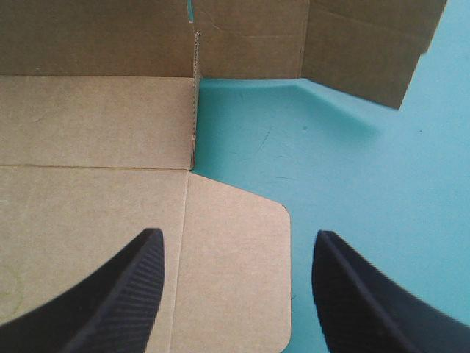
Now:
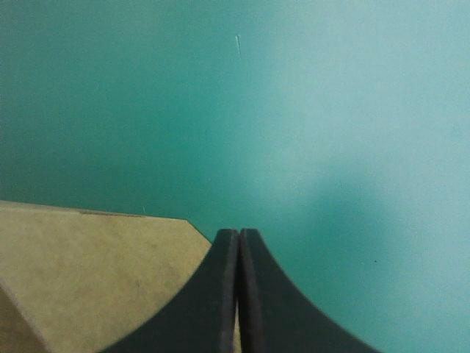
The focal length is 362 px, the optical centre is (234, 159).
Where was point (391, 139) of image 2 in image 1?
[431, 57]
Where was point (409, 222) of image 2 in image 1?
[445, 106]
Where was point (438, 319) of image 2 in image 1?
[468, 167]
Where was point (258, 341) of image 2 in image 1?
on the gripper
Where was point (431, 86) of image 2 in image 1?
[454, 31]
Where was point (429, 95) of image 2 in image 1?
[453, 35]
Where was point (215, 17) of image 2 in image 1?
out of view
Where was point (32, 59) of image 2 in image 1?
out of view
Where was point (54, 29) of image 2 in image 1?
out of view
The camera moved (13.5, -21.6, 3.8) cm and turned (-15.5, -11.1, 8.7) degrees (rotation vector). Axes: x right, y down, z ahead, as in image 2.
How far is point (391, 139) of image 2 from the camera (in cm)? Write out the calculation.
Same point in image 1: (431, 57)
Lens distortion: small
Without the rotation = (431, 57) rotated by (15.5, 11.1, -8.7) degrees = (542, -133)
Parallax in y = -133 - 139 = -272 px
Pixels from centre = -133 - 159 = -292 px
Depth = (focal length * move down - pixels from centre * move ahead) / parallax = (362 * (-21.6) - (-292) * 3.8) / (-272) = (-7819.2 - (-1109.6)) / (-272) = -6709.6 / (-272) = 24.7 cm
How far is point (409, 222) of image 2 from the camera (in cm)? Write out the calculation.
Same point in image 1: (445, 106)
Lens distortion: small
Without the rotation = (445, 106) rotated by (15.5, 11.1, -8.7) degrees = (560, -67)
Parallax in y = -67 - 222 = -289 px
Pixels from centre = -67 - 159 = -226 px
Depth = (focal length * move down - pixels from centre * move ahead) / parallax = (362 * (-21.6) - (-226) * 3.8) / (-289) = (-7819.2 - (-858.8)) / (-289) = -6960.4 / (-289) = 24.1 cm
